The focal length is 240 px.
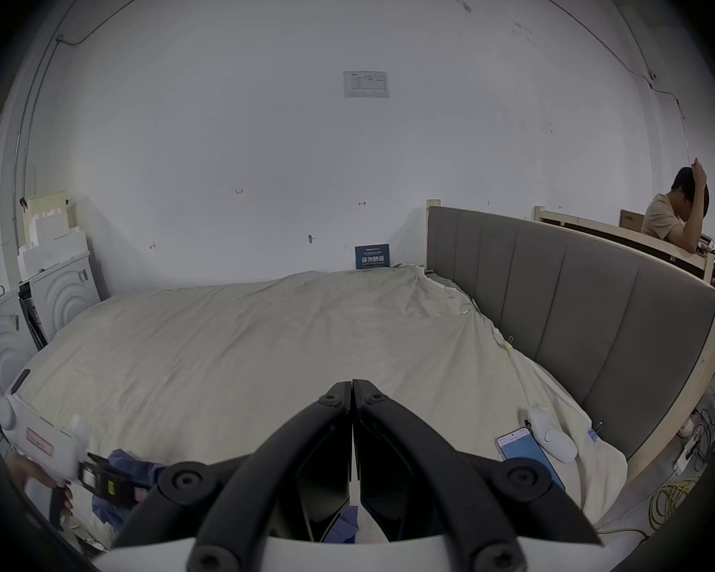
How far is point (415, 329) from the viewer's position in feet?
2.021

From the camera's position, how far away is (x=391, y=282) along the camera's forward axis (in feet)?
3.140

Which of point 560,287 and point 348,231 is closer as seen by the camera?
point 560,287

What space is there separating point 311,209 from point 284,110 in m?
0.532

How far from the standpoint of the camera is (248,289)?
1.014 metres

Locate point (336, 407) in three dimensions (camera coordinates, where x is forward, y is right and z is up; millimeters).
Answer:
(81, -8, -45)

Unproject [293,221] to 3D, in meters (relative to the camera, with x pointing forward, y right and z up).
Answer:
(1.112, -0.316, 0.317)

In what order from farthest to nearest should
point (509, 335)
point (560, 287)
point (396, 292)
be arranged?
point (396, 292)
point (509, 335)
point (560, 287)

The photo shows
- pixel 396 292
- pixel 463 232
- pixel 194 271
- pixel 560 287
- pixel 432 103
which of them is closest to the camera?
pixel 560 287

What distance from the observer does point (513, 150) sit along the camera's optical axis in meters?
1.068

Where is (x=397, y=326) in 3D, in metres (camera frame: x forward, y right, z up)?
(0.643, 0.111, -0.111)

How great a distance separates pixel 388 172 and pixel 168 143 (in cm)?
122.9

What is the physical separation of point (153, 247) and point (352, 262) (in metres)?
1.203

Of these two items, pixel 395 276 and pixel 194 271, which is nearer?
pixel 395 276

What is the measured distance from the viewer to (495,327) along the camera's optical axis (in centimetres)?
58.6

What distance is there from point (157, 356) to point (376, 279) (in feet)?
2.831

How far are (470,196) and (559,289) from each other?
0.978m

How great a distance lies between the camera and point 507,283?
524mm

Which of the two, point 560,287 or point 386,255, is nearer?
point 560,287

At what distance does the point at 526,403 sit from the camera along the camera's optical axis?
341 millimetres

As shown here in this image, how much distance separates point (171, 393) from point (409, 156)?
1.313m

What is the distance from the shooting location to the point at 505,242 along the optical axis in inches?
20.58

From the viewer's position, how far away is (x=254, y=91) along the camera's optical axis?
2.753 ft
